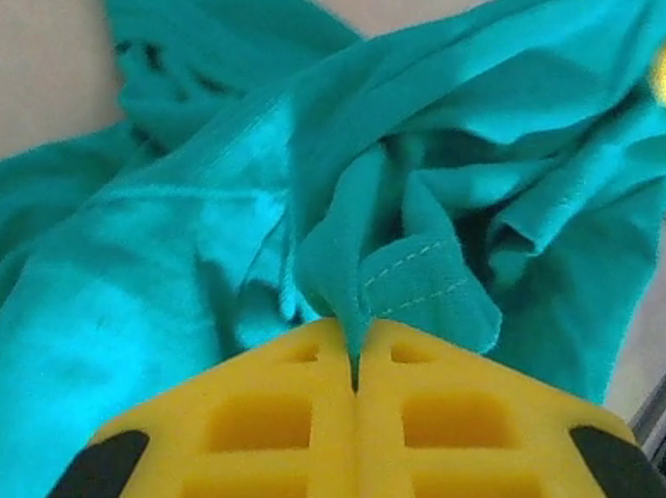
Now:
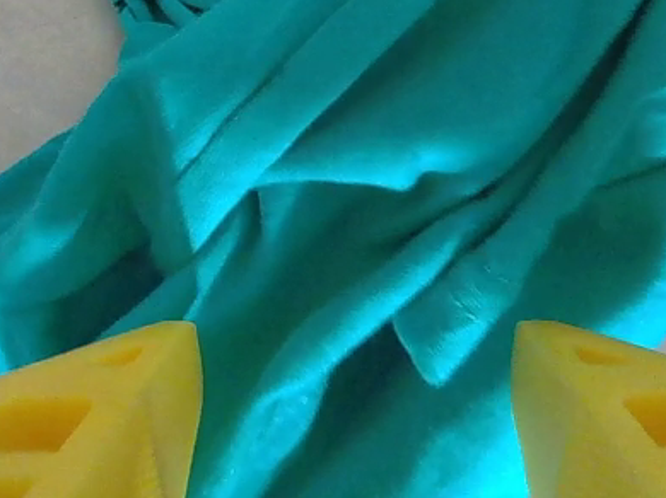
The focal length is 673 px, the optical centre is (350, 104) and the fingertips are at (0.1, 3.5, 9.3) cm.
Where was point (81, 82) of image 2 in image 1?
[71, 103]
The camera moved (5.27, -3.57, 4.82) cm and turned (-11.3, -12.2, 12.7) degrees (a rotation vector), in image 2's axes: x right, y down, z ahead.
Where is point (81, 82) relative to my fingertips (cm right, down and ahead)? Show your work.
Same point in image 1: (71, 103)
Lens distortion: small
Without the rotation = (71, 103) rotated by (11.3, 12.2, -12.7) degrees = (217, 17)
Shift in x = 217 - 81 = 136 px
Pixels from centre = 217 - 350 = -133 px
Depth = (focal length × move right - pixels from centre × move ahead) / shift = (673 × 5.27 - (-133) × 4.82) / 136 = (3546.71 - (-641.06)) / 136 = 4187.77 / 136 = 30.8 cm
Right of the camera = (x - centre x) × depth / focal length = (81 - 350) × 30.8 / 673 = -12.3 cm
Down from the camera = (y - centre y) × depth / focal length = (82 - 104) × 30.8 / 673 = -1.0 cm
Offset = (right, down, depth) - fingertips = (-12.3, -1.0, 30.8) - (0.1, 3.5, 9.3) = (-12.4, -4.5, 21.5) cm
If I closed now, would that point be between the fingertips? no
